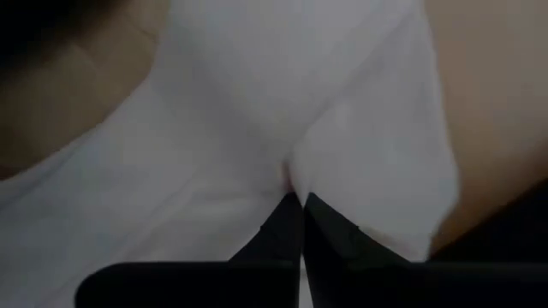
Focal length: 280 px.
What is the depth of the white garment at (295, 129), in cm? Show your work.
Real size: about 17.0 cm
Opposite edges: (40, 164), (441, 110)
Size in the image = sqrt((441 - 40)^2 + (164 - 110)^2) = 405 px
Depth = focal length * real size / size in the image = 280 * 17.0 / 405 = 11.8 cm
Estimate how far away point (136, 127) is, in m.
0.113
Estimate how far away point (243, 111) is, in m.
0.114
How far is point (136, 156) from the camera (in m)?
0.115
